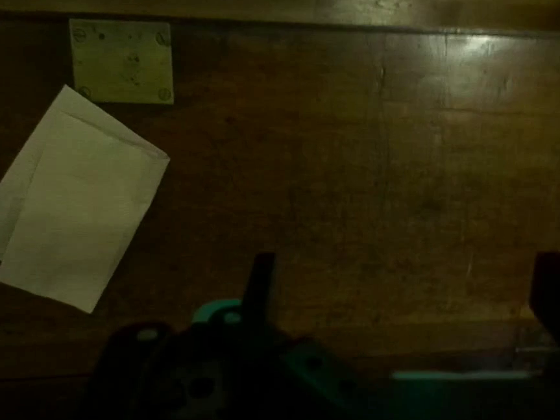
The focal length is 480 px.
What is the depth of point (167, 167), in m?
0.43
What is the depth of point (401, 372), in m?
0.53
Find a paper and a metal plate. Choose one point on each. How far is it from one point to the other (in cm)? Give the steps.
Paper: at (54, 224), depth: about 42.9 cm
Metal plate: at (121, 49), depth: about 40.0 cm
Offset across the image: about 16.5 cm
Depth offset = 42.9 - 40.0 = 2.9 cm
Straight-line distance = sqrt(offset across the image^2 + depth offset^2) = sqrt(16.5^2 + 2.9^2) = 16.8 cm
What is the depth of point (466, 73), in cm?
44.9
